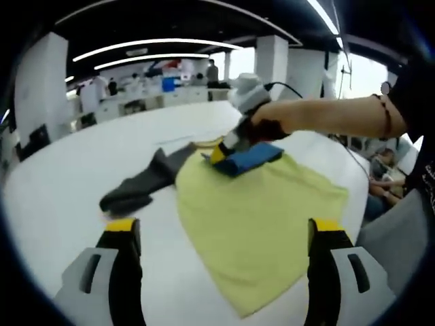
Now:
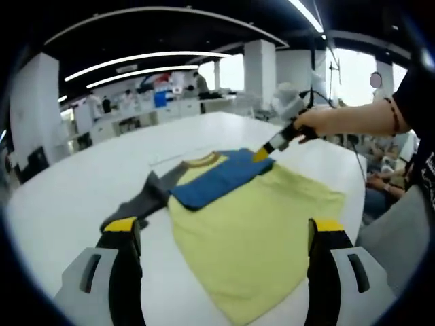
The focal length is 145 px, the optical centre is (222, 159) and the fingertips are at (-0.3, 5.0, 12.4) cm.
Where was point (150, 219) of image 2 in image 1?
[155, 196]
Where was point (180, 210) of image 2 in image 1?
[187, 189]
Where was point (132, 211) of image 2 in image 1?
[137, 187]
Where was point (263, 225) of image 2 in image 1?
[270, 210]
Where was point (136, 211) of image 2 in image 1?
[141, 187]
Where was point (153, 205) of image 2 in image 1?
[160, 182]
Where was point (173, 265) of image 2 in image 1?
[177, 244]
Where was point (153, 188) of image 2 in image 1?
[160, 165]
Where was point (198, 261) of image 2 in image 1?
[202, 243]
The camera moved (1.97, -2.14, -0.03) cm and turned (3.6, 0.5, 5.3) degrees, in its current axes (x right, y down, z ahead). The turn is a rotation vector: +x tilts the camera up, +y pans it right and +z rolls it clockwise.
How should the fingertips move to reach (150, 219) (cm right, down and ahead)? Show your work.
In image 1: (155, 196)
Lens distortion: too large to triangulate
Estimated depth ~ 25.0 cm
Right of the camera ~ -14.7 cm
Down from the camera ~ 12.3 cm
Offset = (right, down, depth) - fingertips = (-14.7, 12.3, 25.0) - (-0.3, 5.0, 12.4) = (-14.4, 7.3, 12.6) cm
Between the fingers? no
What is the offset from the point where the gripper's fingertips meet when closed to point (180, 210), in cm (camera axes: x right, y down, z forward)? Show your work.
In image 1: (187, 189)
Lens distortion: small
With the camera's turn undone = (187, 189) rotated by (-3.6, -0.5, -5.3) degrees = (188, 202)
Disparity in x = 188 - 180 = 8 px, too small to triangulate
Estimated depth ~ 26.4 cm
Right of the camera ~ -8.4 cm
Down from the camera ~ 10.1 cm
Offset = (right, down, depth) - fingertips = (-8.4, 10.1, 26.4) - (-0.3, 5.0, 12.4) = (-8.1, 5.1, 14.0) cm
Between the fingers? no
